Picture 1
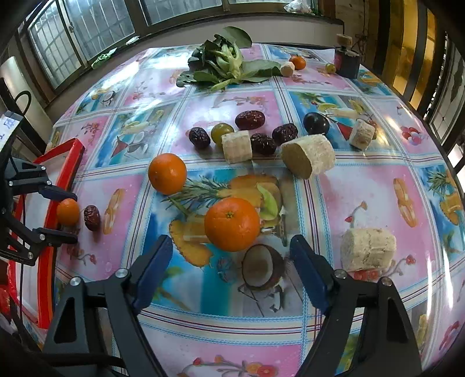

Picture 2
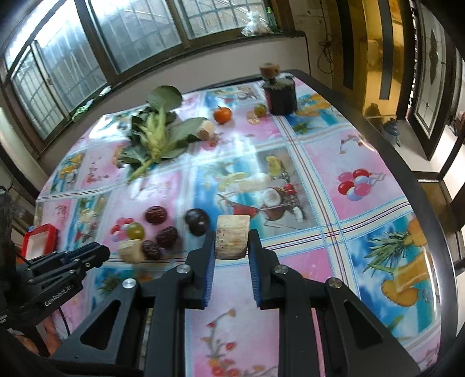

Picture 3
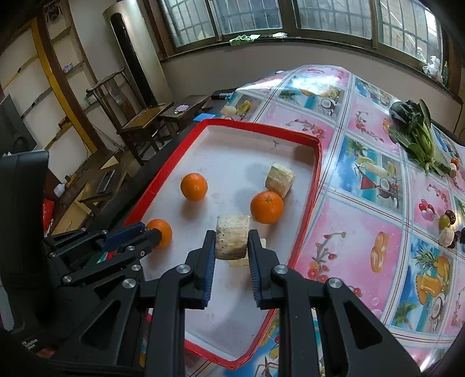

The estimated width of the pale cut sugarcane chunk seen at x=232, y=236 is 1.8 centimetres.
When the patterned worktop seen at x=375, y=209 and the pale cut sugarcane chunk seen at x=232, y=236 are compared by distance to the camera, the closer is the pale cut sugarcane chunk.
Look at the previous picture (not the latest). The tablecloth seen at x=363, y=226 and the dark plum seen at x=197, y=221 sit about 15.3 centimetres from each other.
